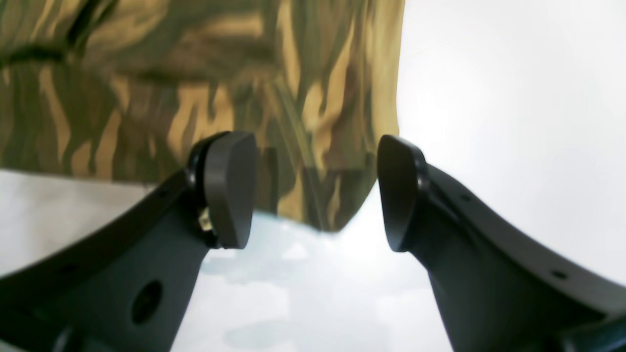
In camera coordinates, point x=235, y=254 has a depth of 7.3 in.
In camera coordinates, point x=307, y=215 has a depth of 6.9 in.
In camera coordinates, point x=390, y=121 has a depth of 6.4 in.
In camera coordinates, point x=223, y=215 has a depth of 3.3 in.
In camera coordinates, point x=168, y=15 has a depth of 5.7 in.
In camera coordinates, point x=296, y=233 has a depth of 7.1 in.
